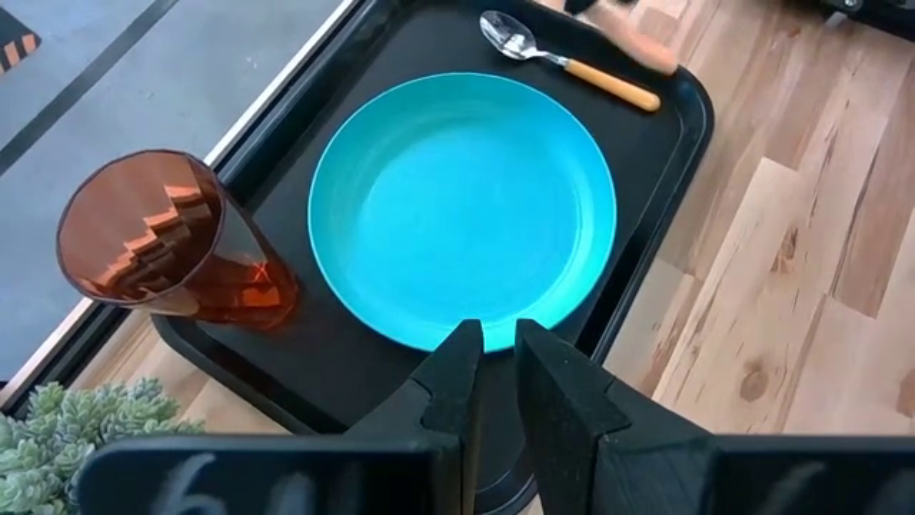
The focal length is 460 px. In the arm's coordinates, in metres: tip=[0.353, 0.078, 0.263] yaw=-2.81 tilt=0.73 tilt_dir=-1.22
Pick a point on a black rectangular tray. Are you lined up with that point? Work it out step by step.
Black rectangular tray: pixel (316, 372)
Going straight down, the gripper lands at: (485, 414)
Error right in the image ≈ -0.134 m
Error up in the image ≈ 0.032 m
Image right, in the arm's axes = (cos(yaw), sin(yaw)) = (cos(-2.81), sin(-2.81)) = (-0.946, -0.326)
Image up, in the arm's axes = (-sin(yaw), cos(yaw)) = (0.326, -0.946)
Move = error right × image right + error up × image up = -0.134 × (-0.946, -0.326) + 0.032 × (0.326, -0.946) = (0.137, 0.013) m
Goal = tip + move = (0.353, 0.078) + (0.137, 0.013) = (0.490, 0.091) m
Length of the move = √(0.137² + 0.013²) = 0.138 m
Lined up (within 0.02 m)? 0.138 ≥ 0.02, so no
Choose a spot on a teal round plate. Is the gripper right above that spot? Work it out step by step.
Teal round plate: pixel (462, 200)
Going straight down, the gripper lands at: (485, 414)
Error right in the image ≈ -0.016 m
Error up in the image ≈ 0.181 m
Image right, in the arm's axes = (cos(yaw), sin(yaw)) = (cos(-2.81), sin(-2.81)) = (-0.946, -0.326)
Image up, in the arm's axes = (-sin(yaw), cos(yaw)) = (0.326, -0.946)
Move = error right × image right + error up × image up = -0.016 × (-0.946, -0.326) + 0.181 × (0.326, -0.946) = (0.074, -0.166) m
Goal = tip + move = (0.353, 0.078) + (0.074, -0.166) = (0.427, -0.088) m
Length of the move = √(0.074² + (-0.166)²) = 0.182 m
Lined up (within 0.02 m)? 0.182 ≥ 0.02, so no
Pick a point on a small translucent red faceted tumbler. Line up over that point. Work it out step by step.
Small translucent red faceted tumbler: pixel (166, 252)
Going straight down, the gripper lands at: (485, 414)
Error right in the image ≈ -0.207 m
Error up in the image ≈ 0.094 m
Image right, in the arm's axes = (cos(yaw), sin(yaw)) = (cos(-2.81), sin(-2.81)) = (-0.946, -0.326)
Image up, in the arm's axes = (-sin(yaw), cos(yaw)) = (0.326, -0.946)
Move = error right × image right + error up × image up = -0.207 × (-0.946, -0.326) + 0.094 × (0.326, -0.946) = (0.226, -0.021) m
Goal = tip + move = (0.353, 0.078) + (0.226, -0.021) = (0.579, 0.057) m
Length of the move = √(0.226² + (-0.021)²) = 0.227 m
Lined up before the move (within 0.02 m)? 0.227 ≥ 0.02, so no
